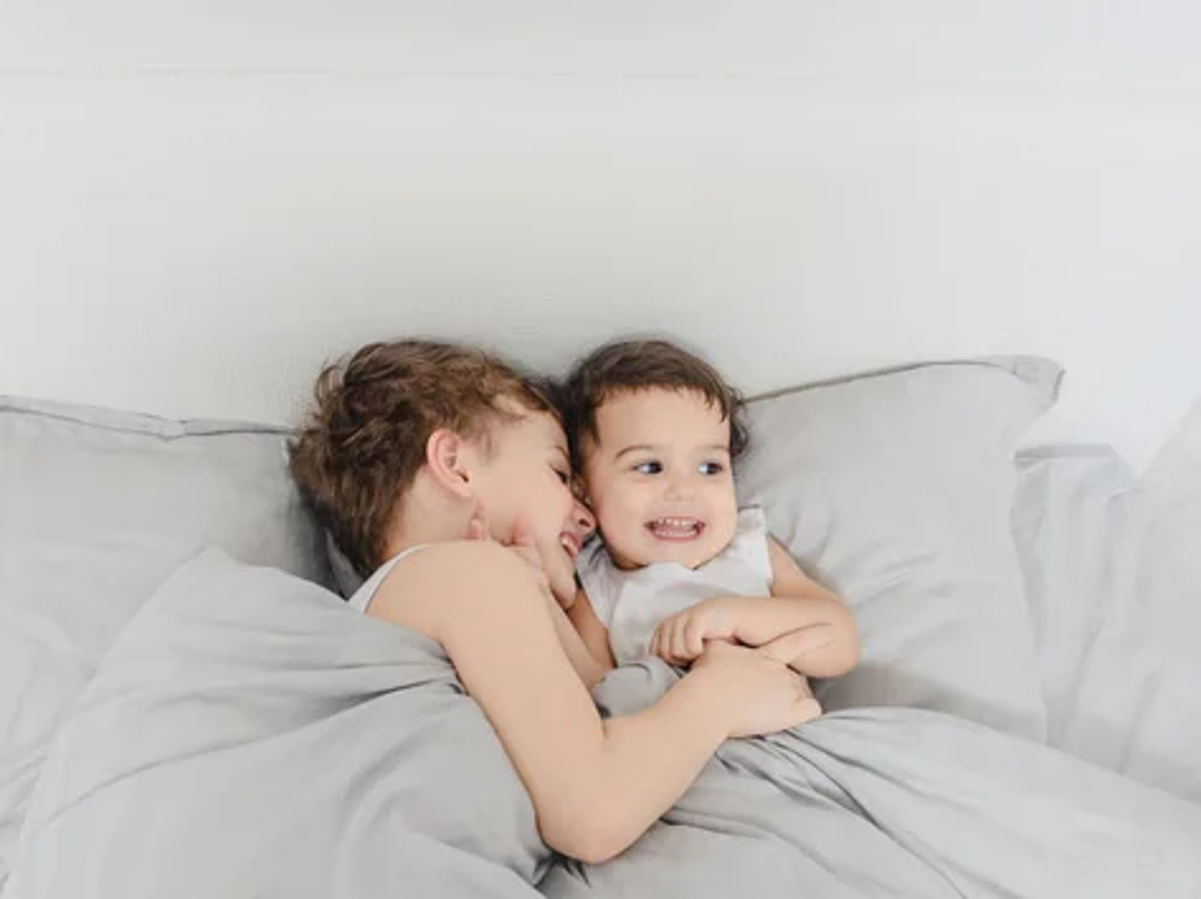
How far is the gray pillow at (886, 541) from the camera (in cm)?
116.7
